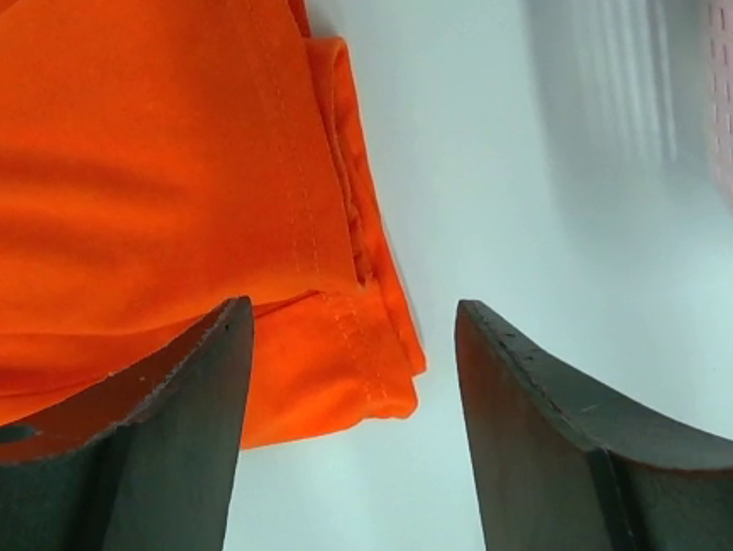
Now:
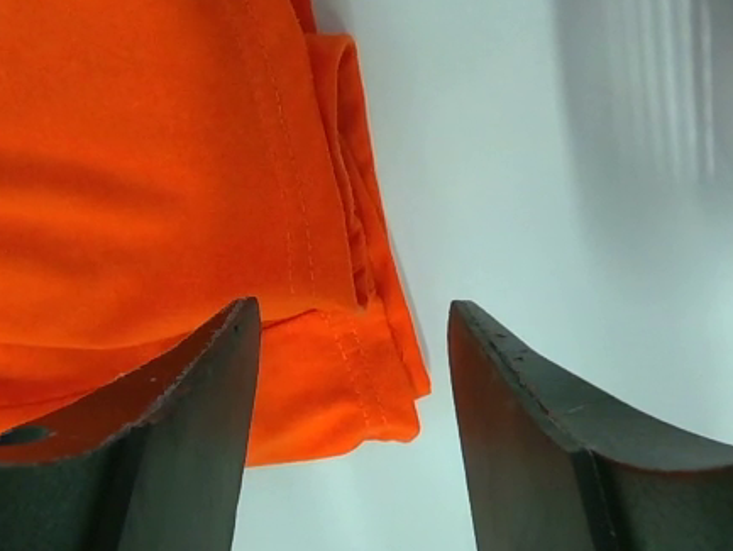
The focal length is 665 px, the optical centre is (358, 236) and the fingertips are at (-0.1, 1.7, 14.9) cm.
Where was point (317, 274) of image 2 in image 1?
[320, 257]
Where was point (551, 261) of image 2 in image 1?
[531, 242]
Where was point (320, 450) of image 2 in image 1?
[325, 425]
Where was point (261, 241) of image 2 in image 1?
[267, 227]
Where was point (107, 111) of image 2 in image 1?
[124, 112]
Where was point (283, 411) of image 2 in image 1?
[289, 388]
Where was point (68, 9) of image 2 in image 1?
[88, 21]
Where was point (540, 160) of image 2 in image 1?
[518, 148]
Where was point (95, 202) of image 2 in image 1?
[113, 196]
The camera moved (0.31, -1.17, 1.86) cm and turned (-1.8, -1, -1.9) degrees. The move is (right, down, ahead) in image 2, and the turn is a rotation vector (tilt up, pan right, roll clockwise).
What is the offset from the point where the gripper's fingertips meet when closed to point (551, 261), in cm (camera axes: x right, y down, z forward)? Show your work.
In image 1: (531, 242)
Lens distortion: small
Corrected for the turn = (531, 242) rotated by (1.8, 1, 1.9) degrees = (544, 227)
Disparity in y = 227 - 261 = -34 px
Pixels from centre = 227 - 236 = -9 px
Depth = (focal length * move down - pixels from centre * move ahead) / disparity = (665 * (-1.17) - (-9) * 1.86) / (-34) = (-778.05 - (-16.74)) / (-34) = -761.31 / (-34) = 22.4 cm
Right of the camera = (x - centre x) * depth / focal length = (551 - 358) * 22.4 / 665 = 6.5 cm
Down from the camera = (y - centre y) * depth / focal length = (261 - 236) * 22.4 / 665 = 0.8 cm
From the fingertips = (right, down, depth) - fingertips = (6.5, 0.8, 22.4) - (-0.1, 1.7, 14.9) = (6.6, -0.9, 7.5) cm
Between the fingers? no
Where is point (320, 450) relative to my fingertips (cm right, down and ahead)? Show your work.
In image 1: (325, 425)
Lens distortion: small
Corrected for the turn = (325, 425) rotated by (1.8, 1, 1.9) degrees = (331, 401)
Disparity in y = 401 - 450 = -49 px
Pixels from centre = 401 - 236 = 165 px
Depth = (focal length * move down - pixels from centre * move ahead) / disparity = (665 * (-1.17) - 165 * 1.86) / (-49) = (-778.05 - 306.9) / (-49) = -1084.95 / (-49) = 22.1 cm
Right of the camera = (x - centre x) * depth / focal length = (320 - 358) * 22.1 / 665 = -1.3 cm
Down from the camera = (y - centre y) * depth / focal length = (450 - 236) * 22.1 / 665 = 7.1 cm
From the fingertips = (right, down, depth) - fingertips = (-1.3, 7.1, 22.1) - (-0.1, 1.7, 14.9) = (-1.2, 5.4, 7.2) cm
Between the fingers? no
